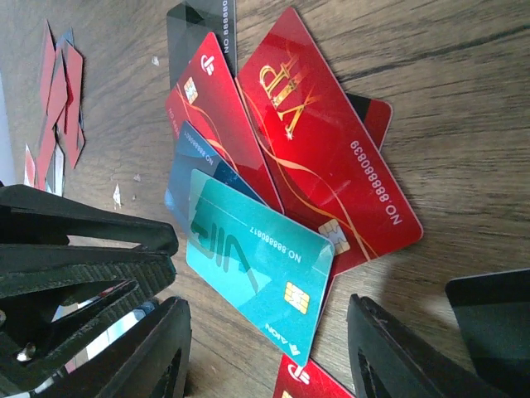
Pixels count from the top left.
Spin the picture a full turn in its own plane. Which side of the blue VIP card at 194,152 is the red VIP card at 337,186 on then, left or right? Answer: right
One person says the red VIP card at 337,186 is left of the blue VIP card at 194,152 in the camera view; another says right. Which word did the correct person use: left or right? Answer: right
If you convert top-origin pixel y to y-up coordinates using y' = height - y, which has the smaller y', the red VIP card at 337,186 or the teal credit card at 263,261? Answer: the teal credit card
